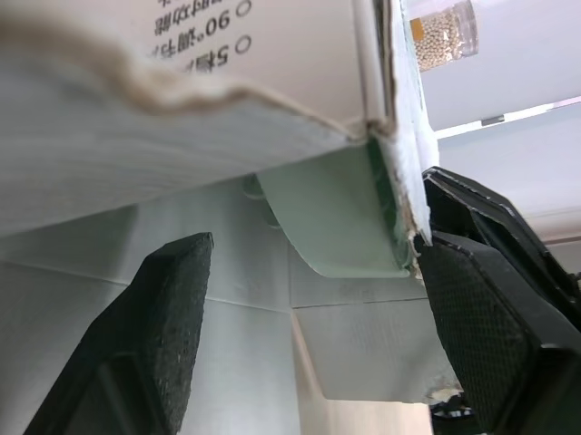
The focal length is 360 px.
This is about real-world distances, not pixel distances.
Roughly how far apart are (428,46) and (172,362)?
0.39 metres

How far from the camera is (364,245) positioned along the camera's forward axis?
0.304 feet

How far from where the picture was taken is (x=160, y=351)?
63 millimetres

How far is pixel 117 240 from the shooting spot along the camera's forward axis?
99 millimetres

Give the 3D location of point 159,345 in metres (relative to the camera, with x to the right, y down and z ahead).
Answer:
(-0.023, 0.023, 0.062)

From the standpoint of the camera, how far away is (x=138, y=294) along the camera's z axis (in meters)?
0.07

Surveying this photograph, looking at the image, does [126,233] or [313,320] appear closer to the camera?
[126,233]

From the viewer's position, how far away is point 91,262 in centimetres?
9.1

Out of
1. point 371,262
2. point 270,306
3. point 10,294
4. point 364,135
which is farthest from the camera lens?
point 270,306

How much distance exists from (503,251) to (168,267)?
106 millimetres

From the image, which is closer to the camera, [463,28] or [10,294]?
[10,294]

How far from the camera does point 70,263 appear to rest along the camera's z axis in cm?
8.6

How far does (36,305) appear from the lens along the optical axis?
77 mm

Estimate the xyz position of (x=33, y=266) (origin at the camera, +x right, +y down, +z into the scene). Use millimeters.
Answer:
(-57, 11, 78)

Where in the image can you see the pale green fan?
(337, 213)

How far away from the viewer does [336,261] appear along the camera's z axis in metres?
0.10

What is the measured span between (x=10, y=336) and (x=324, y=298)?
15.2 cm
